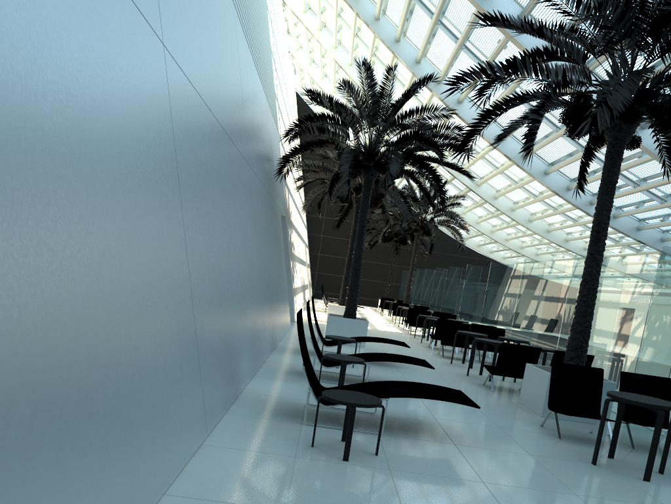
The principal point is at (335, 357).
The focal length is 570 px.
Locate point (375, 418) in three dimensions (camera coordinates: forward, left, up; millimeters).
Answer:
(6732, -467, -705)

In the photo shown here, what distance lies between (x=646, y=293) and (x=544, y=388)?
256cm

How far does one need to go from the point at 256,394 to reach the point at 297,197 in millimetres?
21241

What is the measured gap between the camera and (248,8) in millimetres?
11475

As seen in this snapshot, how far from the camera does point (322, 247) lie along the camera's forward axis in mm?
38333

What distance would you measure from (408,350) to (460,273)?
8.58 meters

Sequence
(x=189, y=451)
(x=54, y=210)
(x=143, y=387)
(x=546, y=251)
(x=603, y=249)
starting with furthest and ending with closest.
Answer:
(x=546, y=251)
(x=603, y=249)
(x=189, y=451)
(x=143, y=387)
(x=54, y=210)

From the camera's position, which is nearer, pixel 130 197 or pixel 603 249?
pixel 130 197

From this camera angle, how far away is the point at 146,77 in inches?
161

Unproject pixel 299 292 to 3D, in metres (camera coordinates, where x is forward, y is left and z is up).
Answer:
(22.03, 1.40, 2.55)

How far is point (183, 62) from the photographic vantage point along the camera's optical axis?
529 cm

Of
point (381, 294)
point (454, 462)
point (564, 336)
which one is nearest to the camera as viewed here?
point (454, 462)

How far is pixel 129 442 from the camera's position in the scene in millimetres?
3206

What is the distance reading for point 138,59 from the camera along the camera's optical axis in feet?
12.9

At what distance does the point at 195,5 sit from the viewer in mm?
6087

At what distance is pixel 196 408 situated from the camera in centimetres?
476

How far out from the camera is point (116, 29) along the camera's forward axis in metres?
3.54

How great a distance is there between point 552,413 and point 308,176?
41.9ft

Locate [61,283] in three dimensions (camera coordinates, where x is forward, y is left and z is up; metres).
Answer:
(2.55, 1.22, 0.34)

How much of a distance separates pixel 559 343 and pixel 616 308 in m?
1.33

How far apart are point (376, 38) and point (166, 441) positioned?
2149 cm

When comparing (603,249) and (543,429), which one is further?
(603,249)

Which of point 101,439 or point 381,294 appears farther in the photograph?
point 381,294
